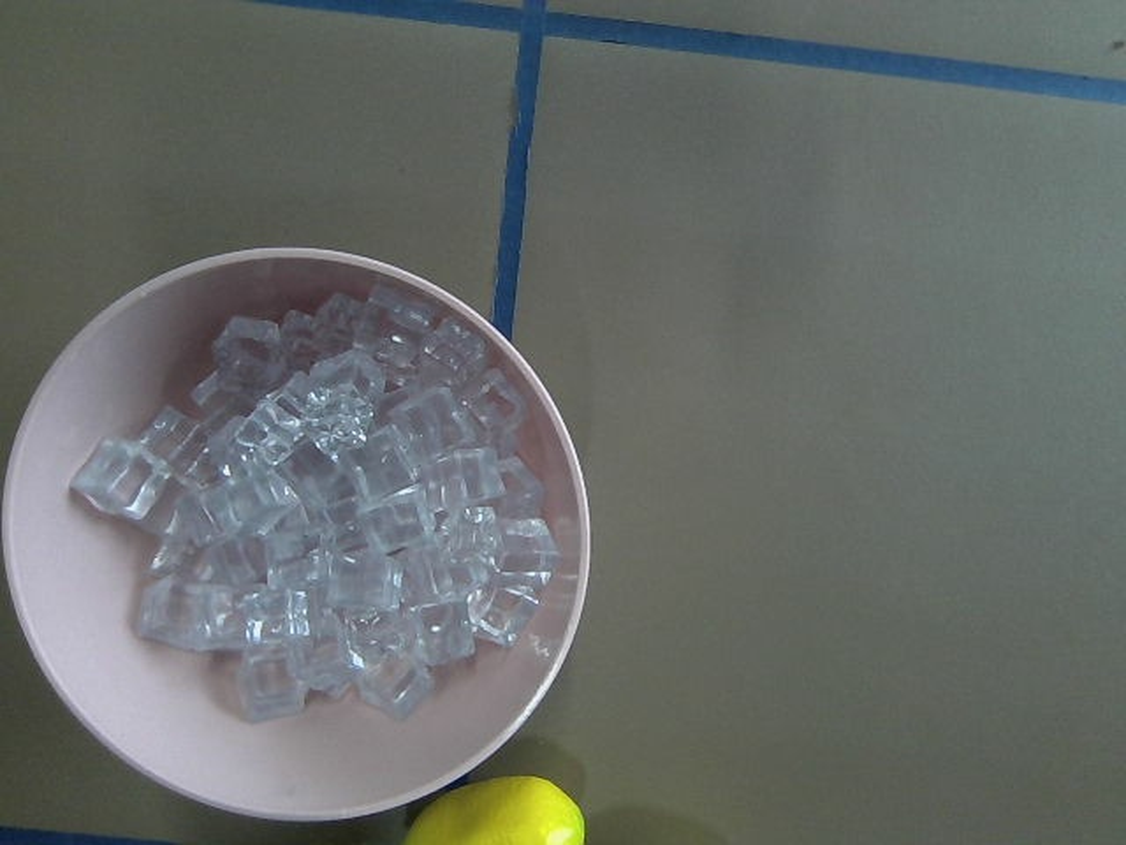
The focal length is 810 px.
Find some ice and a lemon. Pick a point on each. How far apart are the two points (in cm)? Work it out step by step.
Ice: at (271, 694), depth ≈ 33.4 cm
Lemon: at (502, 810), depth ≈ 35.5 cm
Offset in the image plane ≈ 11.0 cm
Depth offset = 35.5 − 33.4 = 2.1 cm
Total distance = √(offset in the image plane² + depth offset²) = √(11.0² + 2.1²) = 11.2 cm
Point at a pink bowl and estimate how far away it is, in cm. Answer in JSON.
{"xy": [338, 761], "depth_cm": 31.8}
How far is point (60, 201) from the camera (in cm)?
36.0
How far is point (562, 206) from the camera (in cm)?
36.4
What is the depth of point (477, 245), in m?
0.37
